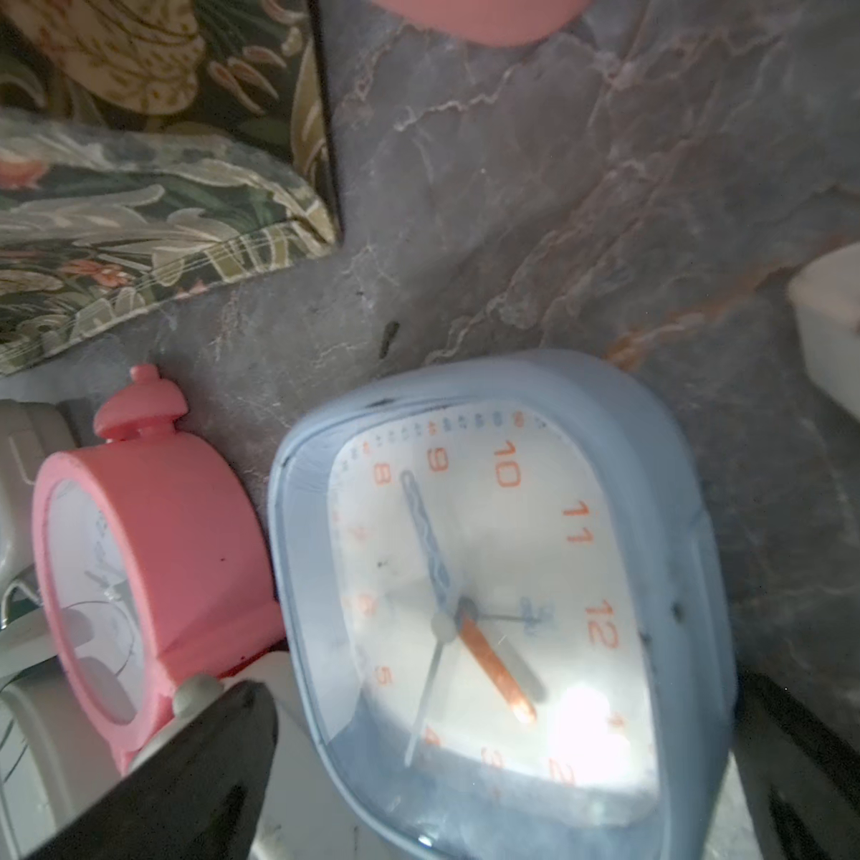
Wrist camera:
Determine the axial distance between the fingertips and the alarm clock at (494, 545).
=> 0.008 metres
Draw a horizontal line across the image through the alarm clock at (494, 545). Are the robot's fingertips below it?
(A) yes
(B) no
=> (A)
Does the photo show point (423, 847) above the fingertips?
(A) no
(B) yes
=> (A)
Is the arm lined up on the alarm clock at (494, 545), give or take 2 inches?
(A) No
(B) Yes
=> (B)
